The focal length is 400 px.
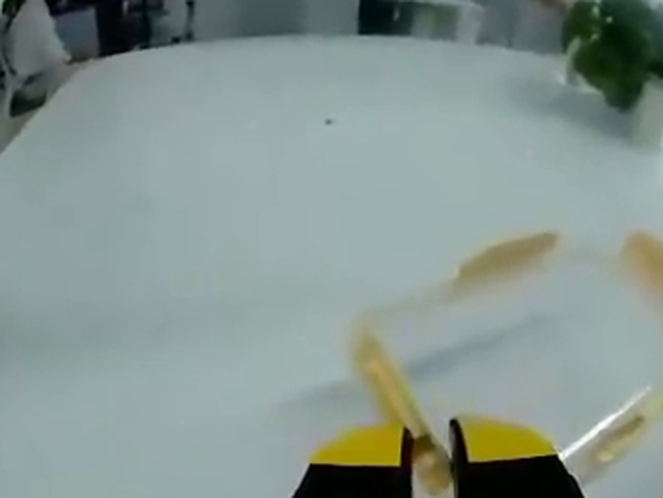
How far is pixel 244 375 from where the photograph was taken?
225 mm

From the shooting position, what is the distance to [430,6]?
2.79 meters

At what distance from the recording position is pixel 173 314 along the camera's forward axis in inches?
10.16

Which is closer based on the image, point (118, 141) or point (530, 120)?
point (118, 141)

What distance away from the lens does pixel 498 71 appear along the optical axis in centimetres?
81.0

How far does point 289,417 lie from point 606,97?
2.360 ft

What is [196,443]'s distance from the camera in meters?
0.19

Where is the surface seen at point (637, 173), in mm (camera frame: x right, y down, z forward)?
(426, -107, 443)

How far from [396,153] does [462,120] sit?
6.36 inches

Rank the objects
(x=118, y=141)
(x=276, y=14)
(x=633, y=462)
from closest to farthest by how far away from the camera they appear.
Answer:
(x=633, y=462), (x=118, y=141), (x=276, y=14)

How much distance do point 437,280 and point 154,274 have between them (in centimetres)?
21.2

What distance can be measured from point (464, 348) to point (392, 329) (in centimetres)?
4.7

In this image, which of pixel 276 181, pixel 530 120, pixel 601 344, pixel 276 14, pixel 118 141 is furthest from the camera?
pixel 276 14

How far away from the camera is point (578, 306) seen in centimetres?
25.9

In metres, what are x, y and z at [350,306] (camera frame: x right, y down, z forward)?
(0.012, 0.038, 0.266)

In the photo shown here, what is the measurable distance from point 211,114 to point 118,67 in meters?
0.49

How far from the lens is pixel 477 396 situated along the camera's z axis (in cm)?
21.1

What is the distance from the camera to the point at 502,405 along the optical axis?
204mm

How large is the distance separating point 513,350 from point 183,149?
1.301 feet

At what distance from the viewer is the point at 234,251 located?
1.004ft

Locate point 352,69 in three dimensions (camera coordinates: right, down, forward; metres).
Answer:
(0.027, -0.334, 0.704)

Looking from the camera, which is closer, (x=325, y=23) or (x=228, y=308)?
(x=228, y=308)

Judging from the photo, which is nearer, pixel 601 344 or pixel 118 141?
pixel 601 344
